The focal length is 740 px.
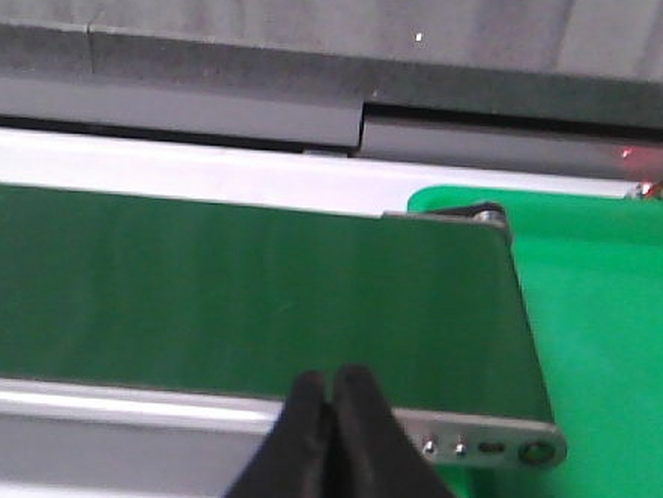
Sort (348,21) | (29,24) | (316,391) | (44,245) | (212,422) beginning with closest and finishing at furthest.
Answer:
(316,391), (212,422), (44,245), (29,24), (348,21)

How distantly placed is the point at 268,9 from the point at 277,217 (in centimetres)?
27.6

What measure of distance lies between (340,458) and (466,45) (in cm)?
56.7

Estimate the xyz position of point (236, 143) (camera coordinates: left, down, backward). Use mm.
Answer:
(83, -92, -643)

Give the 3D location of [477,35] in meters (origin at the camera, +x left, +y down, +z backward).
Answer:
(-0.125, -0.183, -0.632)

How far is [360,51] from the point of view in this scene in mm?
583

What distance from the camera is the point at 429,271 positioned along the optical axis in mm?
410

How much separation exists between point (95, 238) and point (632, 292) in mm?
361

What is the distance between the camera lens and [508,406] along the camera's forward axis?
0.334 metres

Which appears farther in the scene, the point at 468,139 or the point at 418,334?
the point at 468,139

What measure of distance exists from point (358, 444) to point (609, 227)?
0.511 m

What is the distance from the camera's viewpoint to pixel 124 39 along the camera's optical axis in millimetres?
573

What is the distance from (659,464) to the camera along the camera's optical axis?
0.400 metres

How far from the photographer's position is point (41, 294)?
368mm

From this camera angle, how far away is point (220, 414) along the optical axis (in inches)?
13.02

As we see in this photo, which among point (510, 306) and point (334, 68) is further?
point (334, 68)

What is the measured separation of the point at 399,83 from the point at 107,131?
10.01 inches

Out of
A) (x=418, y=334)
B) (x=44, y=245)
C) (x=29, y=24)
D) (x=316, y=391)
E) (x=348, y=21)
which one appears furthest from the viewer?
(x=348, y=21)

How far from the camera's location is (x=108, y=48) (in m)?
0.578

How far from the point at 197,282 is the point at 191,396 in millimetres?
76

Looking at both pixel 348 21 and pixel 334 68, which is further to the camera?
pixel 348 21

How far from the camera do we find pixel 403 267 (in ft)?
1.351

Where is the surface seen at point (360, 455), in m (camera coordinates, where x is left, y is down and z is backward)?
(-0.003, 0.024, -0.087)
